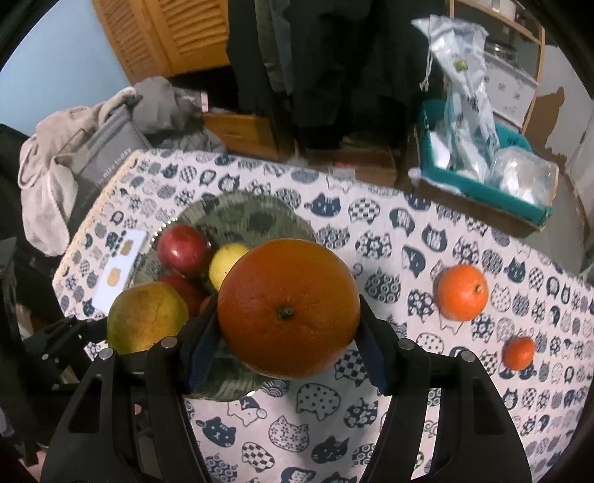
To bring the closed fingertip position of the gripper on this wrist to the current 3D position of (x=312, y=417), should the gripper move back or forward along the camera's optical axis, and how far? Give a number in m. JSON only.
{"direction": "forward", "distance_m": 0.037}

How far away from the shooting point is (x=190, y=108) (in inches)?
26.44

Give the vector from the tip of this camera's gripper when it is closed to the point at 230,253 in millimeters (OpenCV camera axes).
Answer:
(-56, -24, 88)

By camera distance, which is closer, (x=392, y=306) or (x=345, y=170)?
(x=392, y=306)

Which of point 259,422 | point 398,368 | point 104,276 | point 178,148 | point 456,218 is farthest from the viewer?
point 178,148

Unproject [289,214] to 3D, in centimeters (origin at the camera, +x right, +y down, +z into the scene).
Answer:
(0.3, -3.0, 26.7)

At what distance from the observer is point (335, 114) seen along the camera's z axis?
0.452m

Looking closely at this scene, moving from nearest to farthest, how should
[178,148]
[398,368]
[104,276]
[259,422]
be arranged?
[398,368], [259,422], [104,276], [178,148]

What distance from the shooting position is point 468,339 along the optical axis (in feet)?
0.610

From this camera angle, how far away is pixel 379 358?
6.9cm

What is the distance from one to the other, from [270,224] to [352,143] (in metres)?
0.559

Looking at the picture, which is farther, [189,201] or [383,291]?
[189,201]

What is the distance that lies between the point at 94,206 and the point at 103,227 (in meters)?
0.083

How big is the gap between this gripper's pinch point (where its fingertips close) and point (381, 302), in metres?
0.125

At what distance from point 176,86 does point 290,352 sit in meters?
1.011

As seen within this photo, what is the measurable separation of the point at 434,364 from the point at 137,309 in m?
0.172

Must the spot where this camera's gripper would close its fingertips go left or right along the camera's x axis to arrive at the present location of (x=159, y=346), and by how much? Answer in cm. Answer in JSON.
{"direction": "left", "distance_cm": 4.8}

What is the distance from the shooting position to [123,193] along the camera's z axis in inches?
15.41

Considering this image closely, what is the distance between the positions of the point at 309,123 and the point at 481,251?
1.377 feet

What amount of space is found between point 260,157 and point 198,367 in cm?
87.0

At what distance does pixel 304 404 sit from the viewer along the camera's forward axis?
6.88 inches

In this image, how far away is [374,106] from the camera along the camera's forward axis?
44.7 centimetres

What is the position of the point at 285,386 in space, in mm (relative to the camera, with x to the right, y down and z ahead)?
(-2, 142, 191)

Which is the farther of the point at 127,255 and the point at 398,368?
the point at 127,255

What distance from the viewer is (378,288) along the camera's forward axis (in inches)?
8.49

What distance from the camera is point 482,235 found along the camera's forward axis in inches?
8.64

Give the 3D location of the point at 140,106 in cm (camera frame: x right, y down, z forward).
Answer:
(-47.9, -43.8, 53.7)
